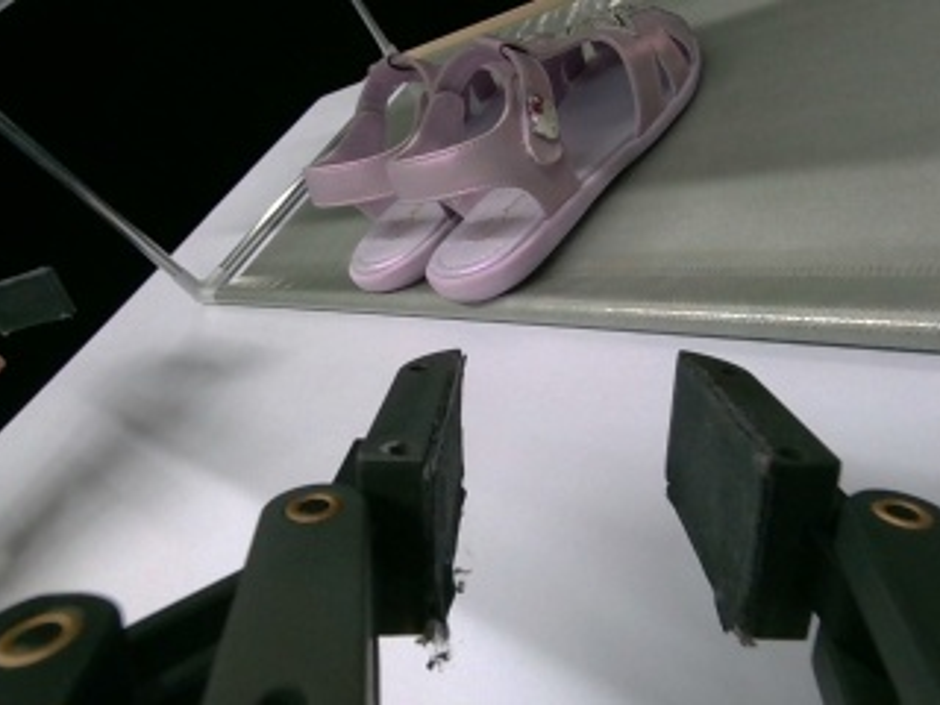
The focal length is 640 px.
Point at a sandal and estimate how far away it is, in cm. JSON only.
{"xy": [597, 83], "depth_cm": 30.6}
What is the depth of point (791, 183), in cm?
21.0
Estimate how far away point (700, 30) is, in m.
0.31
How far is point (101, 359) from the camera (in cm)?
50.3
